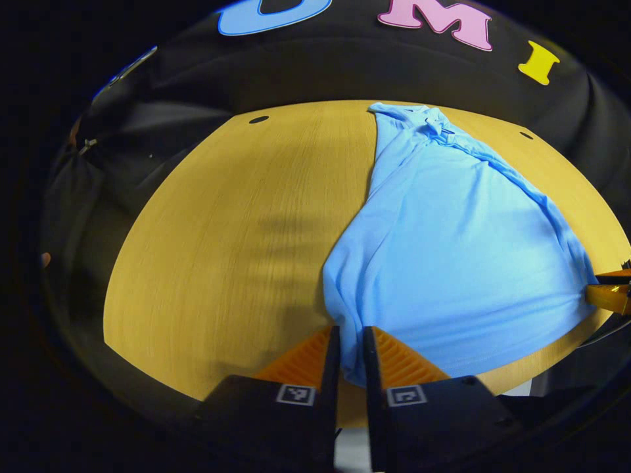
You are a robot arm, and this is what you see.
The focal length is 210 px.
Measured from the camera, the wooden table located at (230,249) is 0.203 m away.
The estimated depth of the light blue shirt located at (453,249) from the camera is 0.160 m.
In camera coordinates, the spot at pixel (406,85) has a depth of 0.427 m.
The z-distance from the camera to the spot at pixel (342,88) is 0.475 m.
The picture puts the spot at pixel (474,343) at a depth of 0.106 m.
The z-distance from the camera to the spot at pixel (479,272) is 0.141 m.
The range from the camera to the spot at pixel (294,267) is 0.180 m.
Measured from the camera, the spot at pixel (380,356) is 0.094 m away.
